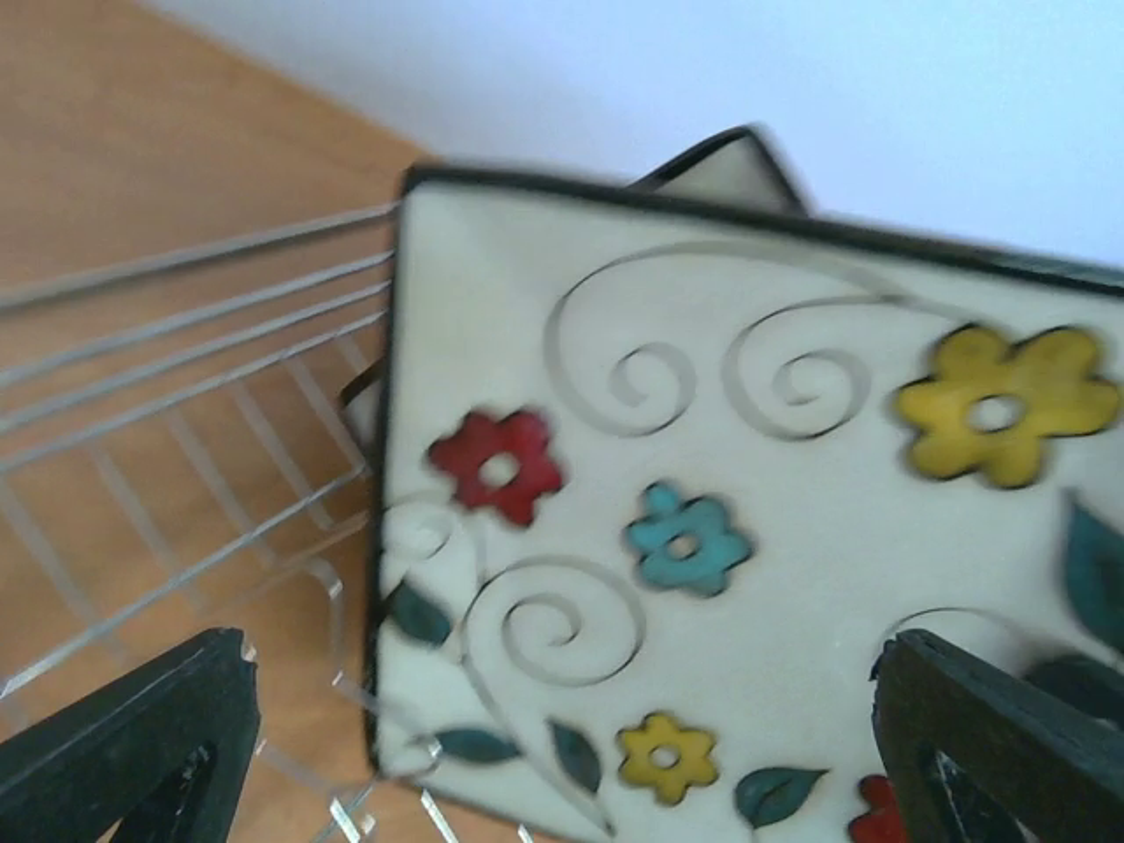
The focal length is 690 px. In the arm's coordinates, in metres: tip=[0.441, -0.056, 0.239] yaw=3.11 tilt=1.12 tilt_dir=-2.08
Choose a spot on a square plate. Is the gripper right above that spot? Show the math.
Square plate: pixel (705, 446)
Where the gripper would land: (131, 744)
Gap right in the picture ≈ 0.070 m
Gap up in the picture ≈ 0.066 m
Picture right, in the arm's axes = (cos(yaw), sin(yaw)) = (cos(3.11), sin(3.11)) = (-1.000, 0.032)
Picture up, in the arm's axes = (-sin(yaw), cos(yaw)) = (-0.032, -1.000)
Move = gap right × picture right + gap up × picture up = 0.070 × (-1.000, 0.032) + 0.066 × (-0.032, -1.000) = (-0.072, -0.064) m
New position = tip + move = (0.441, -0.056) + (-0.072, -0.064) = (0.369, -0.120) m
Length of the move = √((-0.072)² + (-0.064)²) = 0.096 m
Lined up (within 0.02 m)? 0.096 ≥ 0.02, so no
